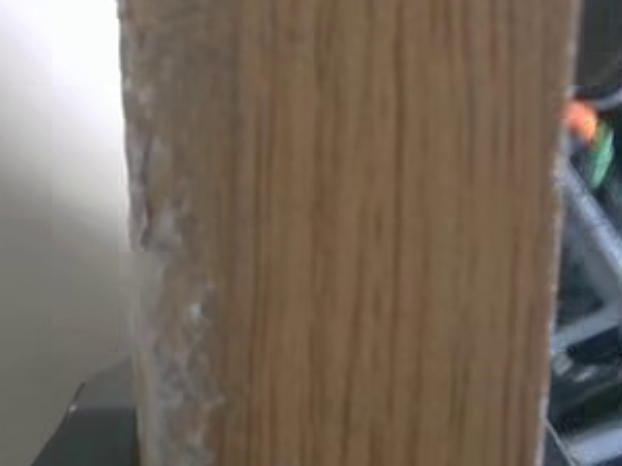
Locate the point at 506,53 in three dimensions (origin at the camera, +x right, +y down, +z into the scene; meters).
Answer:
(0.013, -0.012, 0.062)

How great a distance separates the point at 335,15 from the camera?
5.9 centimetres

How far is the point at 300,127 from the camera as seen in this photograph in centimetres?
5.8

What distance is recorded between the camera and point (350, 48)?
5.9 cm

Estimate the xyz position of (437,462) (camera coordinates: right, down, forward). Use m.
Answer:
(0.009, 0.017, 0.060)

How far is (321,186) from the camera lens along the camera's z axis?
5.9 cm

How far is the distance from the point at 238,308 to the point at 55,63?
130mm

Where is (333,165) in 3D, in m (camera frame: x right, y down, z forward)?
(0.001, -0.005, 0.059)

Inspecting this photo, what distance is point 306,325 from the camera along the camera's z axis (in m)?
0.058

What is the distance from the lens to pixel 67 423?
0.070m

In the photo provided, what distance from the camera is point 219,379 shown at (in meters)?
0.057

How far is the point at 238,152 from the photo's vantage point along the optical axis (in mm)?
58

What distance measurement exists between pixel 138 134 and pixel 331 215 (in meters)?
0.015

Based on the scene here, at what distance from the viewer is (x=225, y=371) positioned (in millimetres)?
57

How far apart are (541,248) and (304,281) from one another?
1.7 centimetres

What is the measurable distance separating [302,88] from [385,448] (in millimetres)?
26
